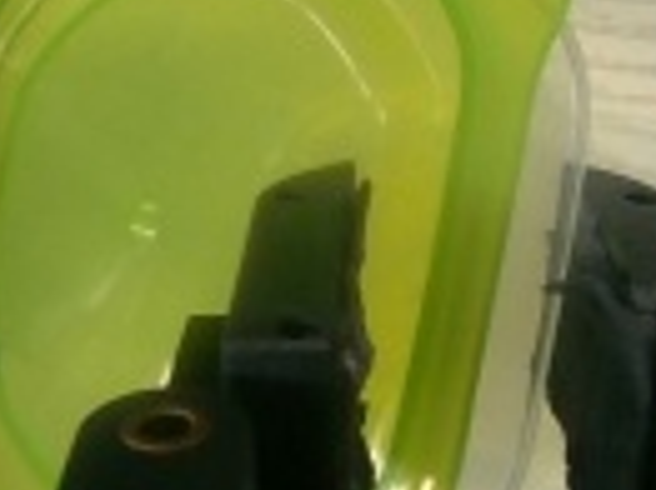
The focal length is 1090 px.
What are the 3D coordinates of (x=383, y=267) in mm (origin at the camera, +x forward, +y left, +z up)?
(118, -6, -2)

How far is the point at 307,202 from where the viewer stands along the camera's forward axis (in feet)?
0.345

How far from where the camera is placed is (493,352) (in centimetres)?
10.9

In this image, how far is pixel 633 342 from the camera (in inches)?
3.11

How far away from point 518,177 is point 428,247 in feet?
0.043

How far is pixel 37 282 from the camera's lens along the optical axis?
0.165 metres

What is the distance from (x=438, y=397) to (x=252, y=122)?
0.185ft

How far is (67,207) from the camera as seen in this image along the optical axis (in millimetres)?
166

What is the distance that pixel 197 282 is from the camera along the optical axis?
0.489 ft

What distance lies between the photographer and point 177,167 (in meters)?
0.157

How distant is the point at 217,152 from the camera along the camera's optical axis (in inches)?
5.99

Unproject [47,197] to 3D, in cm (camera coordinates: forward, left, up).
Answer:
(16.7, 4.3, 0.7)

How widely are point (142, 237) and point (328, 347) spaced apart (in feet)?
0.280

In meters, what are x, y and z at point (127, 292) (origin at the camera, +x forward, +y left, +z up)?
(0.158, 0.029, -0.007)

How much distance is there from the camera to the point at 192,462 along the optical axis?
0.070m
